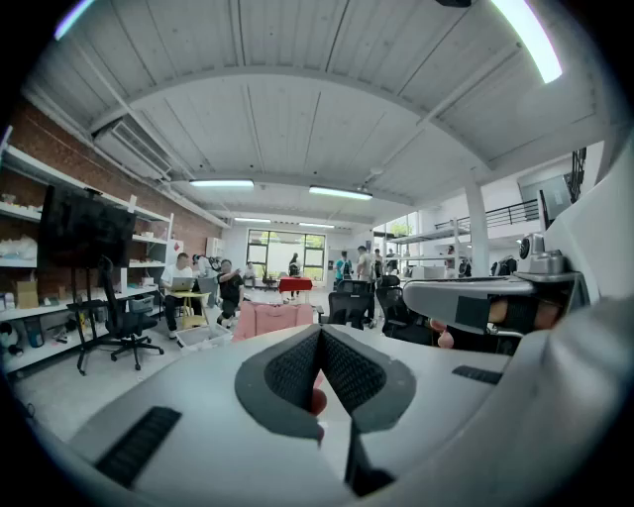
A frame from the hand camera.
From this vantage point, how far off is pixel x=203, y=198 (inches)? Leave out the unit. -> 150.5
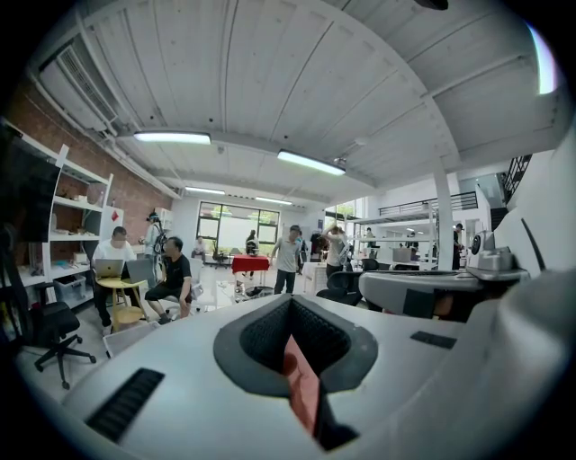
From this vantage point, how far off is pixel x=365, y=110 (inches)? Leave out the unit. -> 51.4
